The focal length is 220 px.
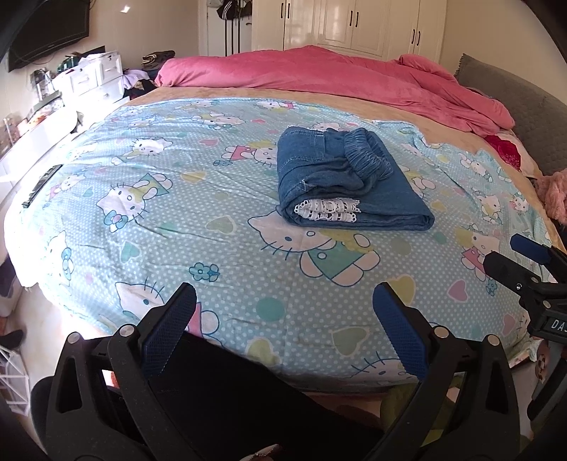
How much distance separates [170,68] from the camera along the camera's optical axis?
67.9 centimetres

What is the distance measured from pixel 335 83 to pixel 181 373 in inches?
34.17

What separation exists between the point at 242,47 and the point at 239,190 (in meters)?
3.41

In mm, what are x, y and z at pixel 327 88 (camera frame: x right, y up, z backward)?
(159, 498, -663)

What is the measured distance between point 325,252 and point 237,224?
0.308 ft

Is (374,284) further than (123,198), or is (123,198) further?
(123,198)

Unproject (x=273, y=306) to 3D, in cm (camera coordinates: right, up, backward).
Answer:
(-0.8, -6.6, -17.2)

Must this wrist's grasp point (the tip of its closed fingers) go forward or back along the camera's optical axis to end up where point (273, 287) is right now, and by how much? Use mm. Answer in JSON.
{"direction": "forward", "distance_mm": 51}

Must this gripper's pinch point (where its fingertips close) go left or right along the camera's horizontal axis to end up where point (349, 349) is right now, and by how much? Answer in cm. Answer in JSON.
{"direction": "right", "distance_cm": 5.6}

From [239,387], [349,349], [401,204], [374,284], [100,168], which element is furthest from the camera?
[100,168]

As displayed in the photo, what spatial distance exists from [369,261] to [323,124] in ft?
1.14

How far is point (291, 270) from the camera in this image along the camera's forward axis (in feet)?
0.63

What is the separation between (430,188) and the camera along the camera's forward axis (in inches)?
11.78

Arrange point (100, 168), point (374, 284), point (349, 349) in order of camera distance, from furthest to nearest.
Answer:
point (100, 168) → point (374, 284) → point (349, 349)

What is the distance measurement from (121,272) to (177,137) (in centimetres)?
29.6

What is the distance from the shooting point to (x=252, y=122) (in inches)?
16.60

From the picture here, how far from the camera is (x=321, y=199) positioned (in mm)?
216

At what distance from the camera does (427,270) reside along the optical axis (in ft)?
0.63

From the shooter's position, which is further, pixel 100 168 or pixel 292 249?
pixel 100 168

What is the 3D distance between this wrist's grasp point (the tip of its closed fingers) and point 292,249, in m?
0.08

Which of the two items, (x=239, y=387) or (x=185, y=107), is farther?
(x=185, y=107)

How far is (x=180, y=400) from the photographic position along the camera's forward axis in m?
0.11

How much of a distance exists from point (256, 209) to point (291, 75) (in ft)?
2.19

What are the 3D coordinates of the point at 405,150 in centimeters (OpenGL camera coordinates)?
(26.4, 16.4, -39.7)

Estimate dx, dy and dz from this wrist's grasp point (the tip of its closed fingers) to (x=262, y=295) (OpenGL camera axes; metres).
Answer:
(-0.017, -0.024, -0.046)

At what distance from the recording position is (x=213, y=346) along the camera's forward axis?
0.15m

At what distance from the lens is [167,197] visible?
0.809ft
